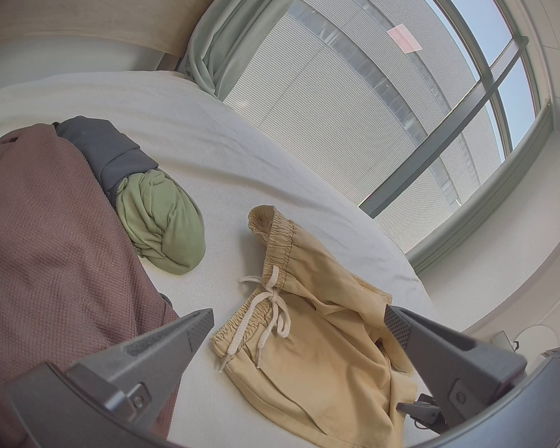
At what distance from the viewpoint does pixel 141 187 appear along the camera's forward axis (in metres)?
0.17

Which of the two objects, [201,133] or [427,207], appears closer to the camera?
[201,133]

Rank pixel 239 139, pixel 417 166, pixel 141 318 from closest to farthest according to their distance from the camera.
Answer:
pixel 141 318
pixel 239 139
pixel 417 166

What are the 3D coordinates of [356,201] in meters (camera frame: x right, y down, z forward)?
(0.628, -0.185, 1.414)

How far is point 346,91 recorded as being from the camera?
3.007 feet

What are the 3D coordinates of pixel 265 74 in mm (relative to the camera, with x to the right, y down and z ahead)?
(-98, -859, 872)

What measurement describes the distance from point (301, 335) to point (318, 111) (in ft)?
3.83

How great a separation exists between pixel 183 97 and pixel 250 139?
0.986 ft

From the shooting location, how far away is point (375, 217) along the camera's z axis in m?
1.36

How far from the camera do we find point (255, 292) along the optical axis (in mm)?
219

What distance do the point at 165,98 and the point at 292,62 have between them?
0.78 metres

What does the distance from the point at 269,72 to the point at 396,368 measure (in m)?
1.34

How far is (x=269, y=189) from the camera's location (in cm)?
45.8

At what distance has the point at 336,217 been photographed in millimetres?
690

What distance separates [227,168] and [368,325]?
40.6 centimetres

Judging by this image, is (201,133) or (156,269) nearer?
(156,269)

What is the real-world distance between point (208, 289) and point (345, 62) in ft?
4.21

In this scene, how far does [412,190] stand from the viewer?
48.22 inches

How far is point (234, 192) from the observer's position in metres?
0.36

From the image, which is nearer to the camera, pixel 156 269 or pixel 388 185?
pixel 156 269

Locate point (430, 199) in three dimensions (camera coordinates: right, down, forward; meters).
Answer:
(1.305, -0.204, 1.275)

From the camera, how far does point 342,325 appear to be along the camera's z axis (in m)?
0.23

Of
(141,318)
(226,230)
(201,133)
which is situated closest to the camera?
(141,318)
